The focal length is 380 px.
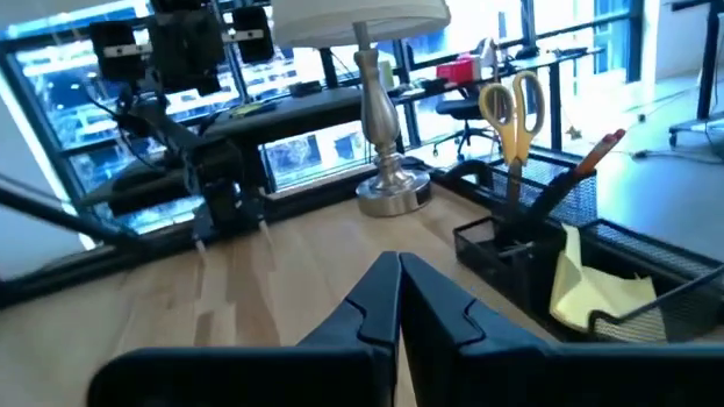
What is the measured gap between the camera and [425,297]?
0.08 metres

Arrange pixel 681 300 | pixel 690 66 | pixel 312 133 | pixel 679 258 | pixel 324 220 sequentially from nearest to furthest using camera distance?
pixel 681 300 < pixel 679 258 < pixel 324 220 < pixel 312 133 < pixel 690 66

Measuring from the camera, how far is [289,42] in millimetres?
488

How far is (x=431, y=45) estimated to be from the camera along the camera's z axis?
145.82 inches

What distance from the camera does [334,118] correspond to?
0.99m

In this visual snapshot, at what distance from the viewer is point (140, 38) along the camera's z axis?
419mm

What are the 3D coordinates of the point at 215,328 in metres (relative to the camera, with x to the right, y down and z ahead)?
(-0.161, 0.137, 0.414)

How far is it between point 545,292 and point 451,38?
3929 millimetres

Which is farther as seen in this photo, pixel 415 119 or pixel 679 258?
pixel 415 119

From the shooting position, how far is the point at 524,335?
0.202 feet

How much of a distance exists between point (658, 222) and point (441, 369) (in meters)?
2.40

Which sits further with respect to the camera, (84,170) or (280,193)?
(84,170)

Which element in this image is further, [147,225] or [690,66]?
[690,66]

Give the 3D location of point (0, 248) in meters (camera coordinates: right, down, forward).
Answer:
(-2.658, 0.329, 2.776)

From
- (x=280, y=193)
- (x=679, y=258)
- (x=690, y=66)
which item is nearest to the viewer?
(x=679, y=258)

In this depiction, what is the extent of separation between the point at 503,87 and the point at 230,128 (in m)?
0.70

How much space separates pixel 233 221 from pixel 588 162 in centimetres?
53.0

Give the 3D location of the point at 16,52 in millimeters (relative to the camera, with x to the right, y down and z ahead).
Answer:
(-2559, -1114, 2804)

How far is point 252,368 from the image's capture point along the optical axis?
0.03 meters

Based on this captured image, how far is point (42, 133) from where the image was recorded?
9.679ft

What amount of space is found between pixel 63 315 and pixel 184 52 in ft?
1.30

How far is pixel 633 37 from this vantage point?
4.41 m

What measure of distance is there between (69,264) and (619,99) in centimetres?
505.1
